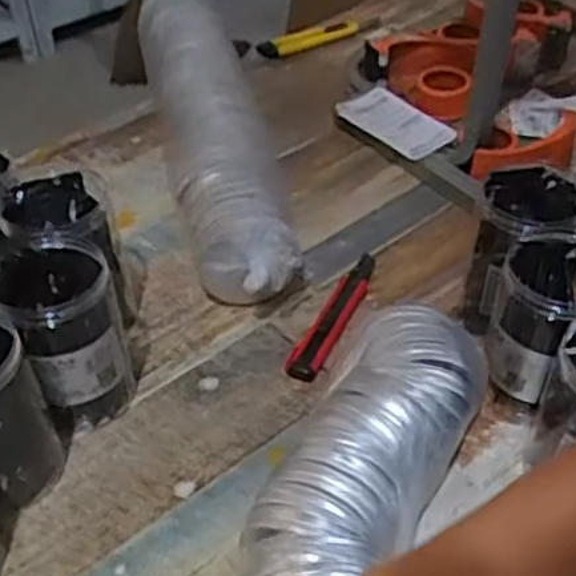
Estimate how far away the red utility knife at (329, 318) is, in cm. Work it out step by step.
Edges: (374, 258), (291, 378)
Physical span across the line of sight ~ 14.7 cm
Span in the image = sqrt((374 - 291)**2 + (378 - 258)**2) = 146 px
Focal length ~ 800 px
Depth = focal length * physical span / span in the image = 800 * 14.7 / 146 = 80.5 cm
